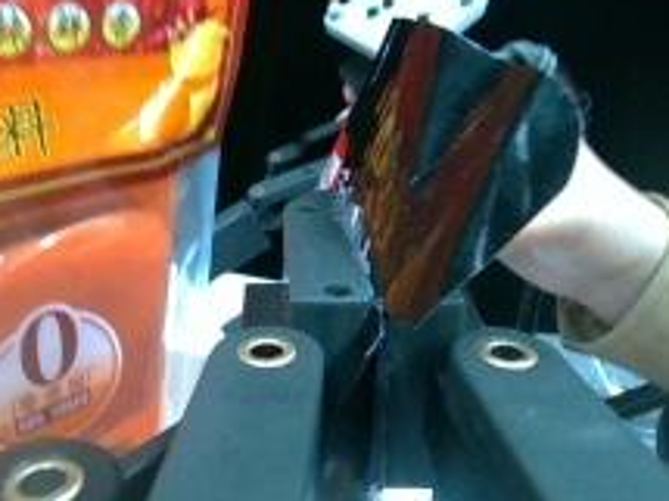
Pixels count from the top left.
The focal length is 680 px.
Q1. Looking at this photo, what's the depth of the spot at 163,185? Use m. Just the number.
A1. 0.154

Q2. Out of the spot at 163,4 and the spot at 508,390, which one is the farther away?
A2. spot at 163,4

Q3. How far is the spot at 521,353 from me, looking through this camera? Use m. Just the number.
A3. 0.082

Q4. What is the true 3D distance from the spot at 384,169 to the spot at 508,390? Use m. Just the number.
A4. 0.042

